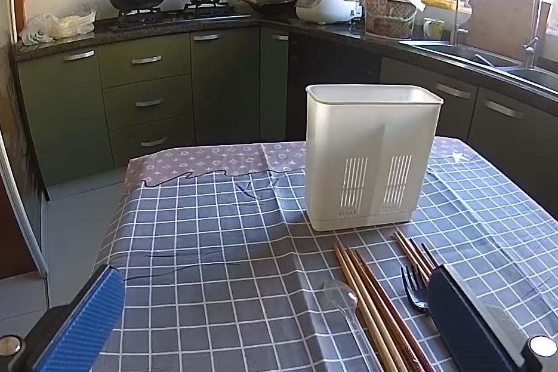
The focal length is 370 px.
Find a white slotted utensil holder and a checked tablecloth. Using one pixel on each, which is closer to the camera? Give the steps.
White slotted utensil holder: pixel (371, 159), depth: about 37.7 cm
Checked tablecloth: pixel (219, 314), depth: about 31.0 cm
Comparison: 31.0 < 37.7
Answer: checked tablecloth
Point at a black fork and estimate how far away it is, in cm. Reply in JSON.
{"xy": [414, 290], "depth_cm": 32.8}
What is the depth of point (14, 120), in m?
1.272
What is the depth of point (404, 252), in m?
0.382
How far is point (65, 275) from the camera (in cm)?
123.8
